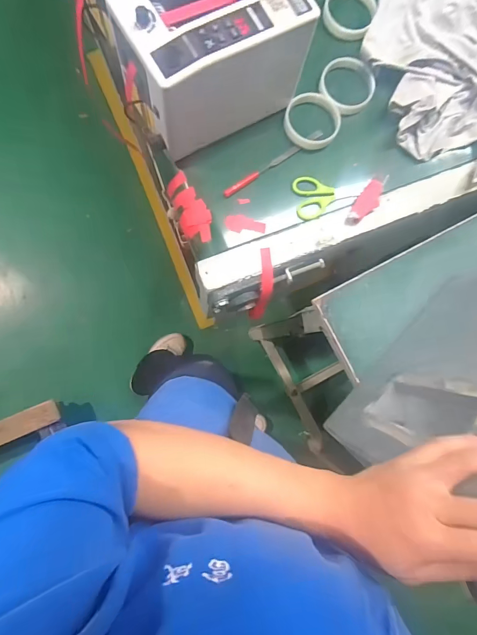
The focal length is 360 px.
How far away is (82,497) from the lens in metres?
0.218

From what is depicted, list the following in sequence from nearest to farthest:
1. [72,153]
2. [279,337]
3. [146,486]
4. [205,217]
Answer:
[146,486] < [205,217] < [279,337] < [72,153]

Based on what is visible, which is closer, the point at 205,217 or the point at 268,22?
the point at 268,22

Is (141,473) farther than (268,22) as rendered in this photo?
No

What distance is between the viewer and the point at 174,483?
26.1 cm

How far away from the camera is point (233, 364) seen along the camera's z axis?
1.263 m

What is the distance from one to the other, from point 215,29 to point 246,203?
0.203m

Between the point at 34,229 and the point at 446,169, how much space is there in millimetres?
1526

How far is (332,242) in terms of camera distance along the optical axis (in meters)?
0.530

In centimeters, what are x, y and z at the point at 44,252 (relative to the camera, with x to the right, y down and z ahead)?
(-83.3, -28.1, 154.6)

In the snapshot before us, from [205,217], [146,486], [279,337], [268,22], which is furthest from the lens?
[279,337]

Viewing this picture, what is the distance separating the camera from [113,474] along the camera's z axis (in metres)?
0.239

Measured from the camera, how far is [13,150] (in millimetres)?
1389

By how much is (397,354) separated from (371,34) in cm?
49.0

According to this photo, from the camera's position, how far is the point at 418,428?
0.423 m

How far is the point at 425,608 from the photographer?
0.384 m

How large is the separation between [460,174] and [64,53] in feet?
4.576

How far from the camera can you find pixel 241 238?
526mm

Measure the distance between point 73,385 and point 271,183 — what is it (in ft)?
4.134

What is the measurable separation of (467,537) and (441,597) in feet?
0.839

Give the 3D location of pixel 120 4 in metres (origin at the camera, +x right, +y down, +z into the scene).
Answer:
(-0.129, -0.340, 0.392)

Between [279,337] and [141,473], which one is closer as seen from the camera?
[141,473]

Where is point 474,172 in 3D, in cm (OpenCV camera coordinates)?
(35.7, -21.9, 54.7)
